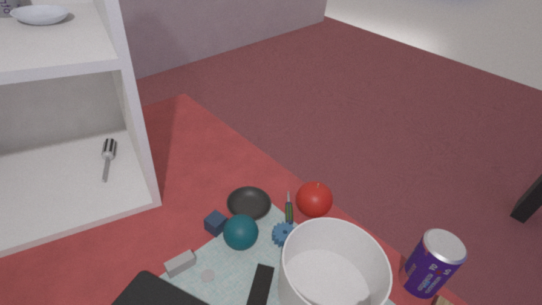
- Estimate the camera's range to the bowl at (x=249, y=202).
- 666mm
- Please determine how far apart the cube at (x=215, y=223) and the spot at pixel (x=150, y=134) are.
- 383mm
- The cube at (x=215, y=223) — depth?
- 582mm
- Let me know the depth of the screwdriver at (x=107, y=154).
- 697mm
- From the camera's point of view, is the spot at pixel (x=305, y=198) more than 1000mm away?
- No
